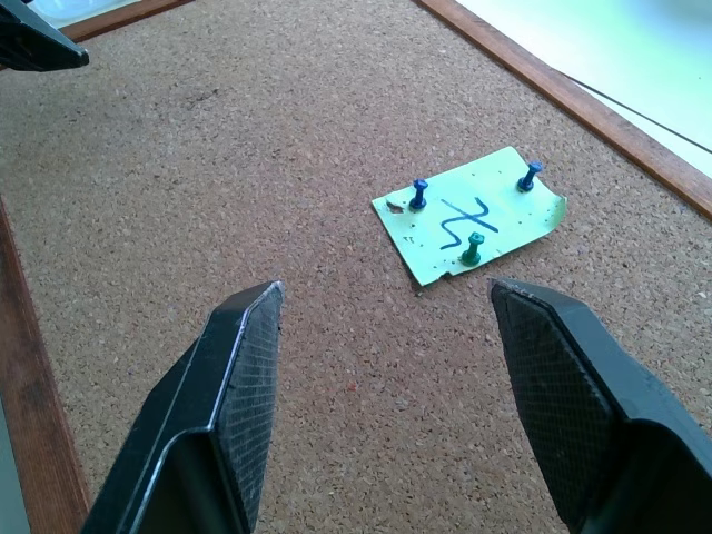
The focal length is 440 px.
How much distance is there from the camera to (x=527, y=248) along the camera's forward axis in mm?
186

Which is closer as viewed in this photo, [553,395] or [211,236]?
[553,395]

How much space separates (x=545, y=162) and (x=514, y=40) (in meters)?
0.10

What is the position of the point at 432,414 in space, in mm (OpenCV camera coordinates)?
(29, 51, 153)

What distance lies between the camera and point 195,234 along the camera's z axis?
0.20 m

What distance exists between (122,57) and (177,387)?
0.898ft

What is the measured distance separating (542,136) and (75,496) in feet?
0.81

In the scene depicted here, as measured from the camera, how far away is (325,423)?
0.15 metres

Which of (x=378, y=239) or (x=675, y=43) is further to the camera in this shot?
(x=675, y=43)

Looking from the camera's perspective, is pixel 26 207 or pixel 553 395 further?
pixel 26 207

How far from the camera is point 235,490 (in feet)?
0.21

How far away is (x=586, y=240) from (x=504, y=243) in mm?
36

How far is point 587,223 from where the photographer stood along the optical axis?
19.1 cm

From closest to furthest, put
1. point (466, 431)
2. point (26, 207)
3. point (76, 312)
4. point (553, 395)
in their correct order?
point (553, 395), point (466, 431), point (76, 312), point (26, 207)

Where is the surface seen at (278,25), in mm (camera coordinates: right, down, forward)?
(-46, -155, 277)

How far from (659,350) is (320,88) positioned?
0.20m

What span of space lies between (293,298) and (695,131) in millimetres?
230

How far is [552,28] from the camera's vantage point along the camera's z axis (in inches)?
11.27

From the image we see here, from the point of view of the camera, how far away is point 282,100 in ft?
0.79

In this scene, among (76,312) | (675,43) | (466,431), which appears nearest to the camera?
(466,431)

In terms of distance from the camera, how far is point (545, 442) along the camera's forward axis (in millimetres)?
77

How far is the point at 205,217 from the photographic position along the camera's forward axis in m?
0.20

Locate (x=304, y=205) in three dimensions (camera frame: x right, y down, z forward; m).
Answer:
(-0.022, -0.029, 0.204)
